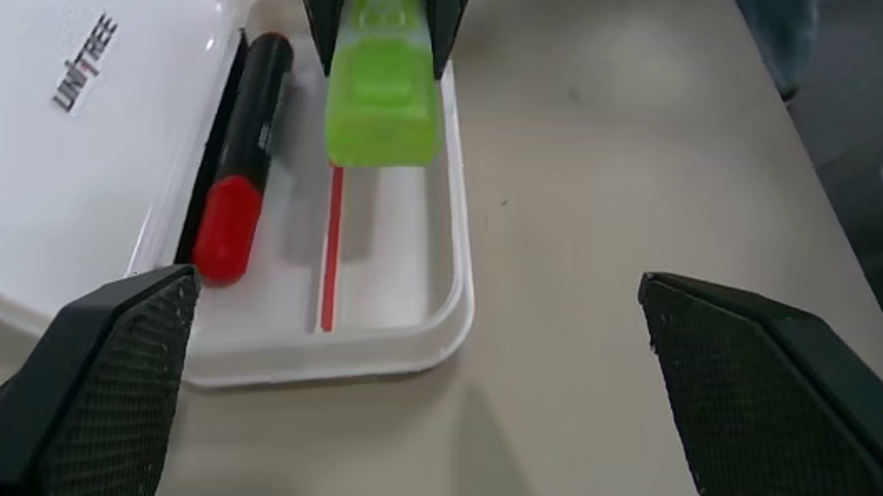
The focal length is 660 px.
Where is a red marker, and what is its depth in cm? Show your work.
Position in the image: (241, 157)
Edge pixels: (221, 154), (268, 166)
Apparent span = √((268 - 221)² + (166 - 154)²) = 49 px
Physical span ≈ 1.6 cm
Distance from the camera = focal length × physical span / apparent span = 660 × 1.6 / 49 = 21.6 cm
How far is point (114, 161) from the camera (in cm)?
19.9
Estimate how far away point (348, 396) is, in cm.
17.0
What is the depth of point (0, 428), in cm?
6.1
